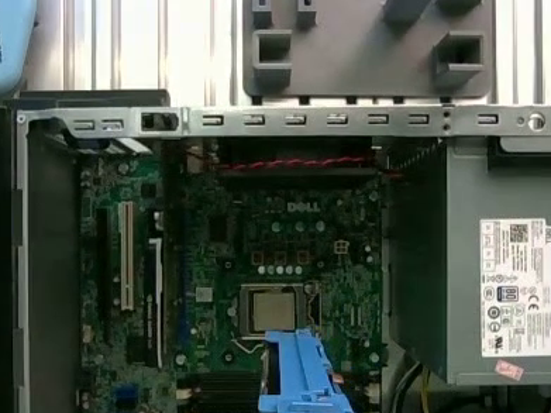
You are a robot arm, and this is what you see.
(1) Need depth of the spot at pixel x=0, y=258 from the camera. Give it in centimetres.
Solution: approximately 29.5 centimetres
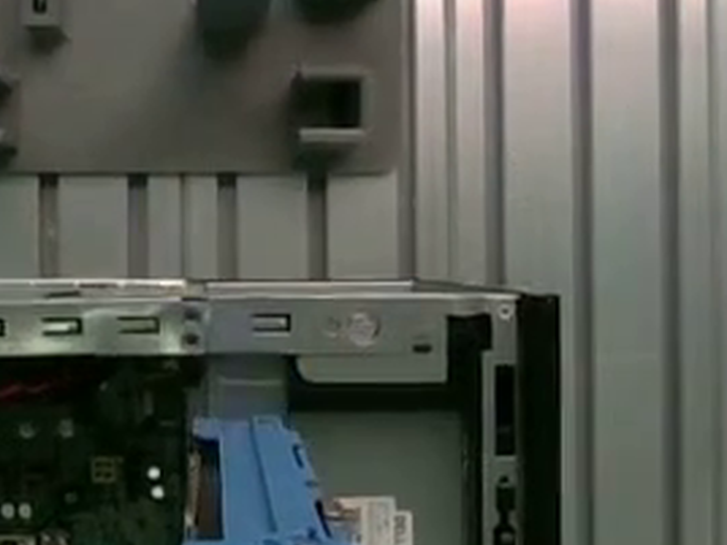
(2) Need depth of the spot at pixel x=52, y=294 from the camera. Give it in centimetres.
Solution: approximately 33.9 centimetres
